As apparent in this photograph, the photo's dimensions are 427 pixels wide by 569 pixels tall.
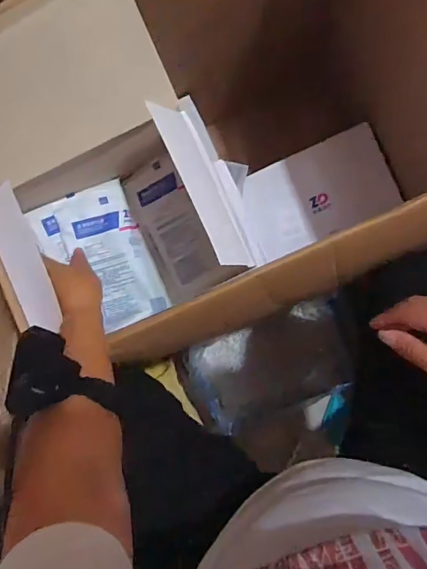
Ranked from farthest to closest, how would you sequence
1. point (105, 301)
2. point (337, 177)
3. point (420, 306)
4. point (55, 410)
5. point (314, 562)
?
point (337, 177) → point (105, 301) → point (420, 306) → point (55, 410) → point (314, 562)

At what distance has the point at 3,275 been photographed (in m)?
0.496

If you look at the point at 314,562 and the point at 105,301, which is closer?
the point at 314,562

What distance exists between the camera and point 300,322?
94.1 cm

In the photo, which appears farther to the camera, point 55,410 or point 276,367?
point 276,367

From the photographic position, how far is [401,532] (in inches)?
11.29

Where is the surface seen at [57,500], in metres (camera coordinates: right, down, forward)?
(-0.106, 0.147, 0.295)

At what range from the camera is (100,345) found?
17.08 inches

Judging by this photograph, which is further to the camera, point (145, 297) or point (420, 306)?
point (145, 297)

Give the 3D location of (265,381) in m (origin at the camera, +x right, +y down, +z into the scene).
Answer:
(0.120, 0.222, 0.988)

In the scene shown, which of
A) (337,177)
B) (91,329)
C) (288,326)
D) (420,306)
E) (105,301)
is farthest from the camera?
(288,326)

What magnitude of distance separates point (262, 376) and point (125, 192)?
572mm

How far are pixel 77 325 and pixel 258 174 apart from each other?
1.624ft

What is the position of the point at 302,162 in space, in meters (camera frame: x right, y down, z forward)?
(0.164, -0.224, 0.797)

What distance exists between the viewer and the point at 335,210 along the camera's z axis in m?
0.807

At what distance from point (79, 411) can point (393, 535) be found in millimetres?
236

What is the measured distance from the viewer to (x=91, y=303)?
0.463 m

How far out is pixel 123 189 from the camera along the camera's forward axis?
0.583 m

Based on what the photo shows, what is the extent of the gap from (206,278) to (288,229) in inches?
11.52

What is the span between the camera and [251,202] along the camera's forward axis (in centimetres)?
82.2

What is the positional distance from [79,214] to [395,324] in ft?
1.316

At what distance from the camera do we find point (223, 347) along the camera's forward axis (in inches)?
38.62

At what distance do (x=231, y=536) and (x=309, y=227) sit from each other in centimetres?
56.0
